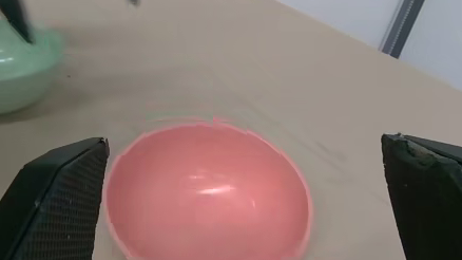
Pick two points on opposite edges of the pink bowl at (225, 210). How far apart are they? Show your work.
True size ≈ 13.6 cm
Edges: (106, 210), (311, 210)
Size in the image = 311 - 106 = 205 px
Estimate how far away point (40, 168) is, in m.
0.075
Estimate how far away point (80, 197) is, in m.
0.081
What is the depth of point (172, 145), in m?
0.318
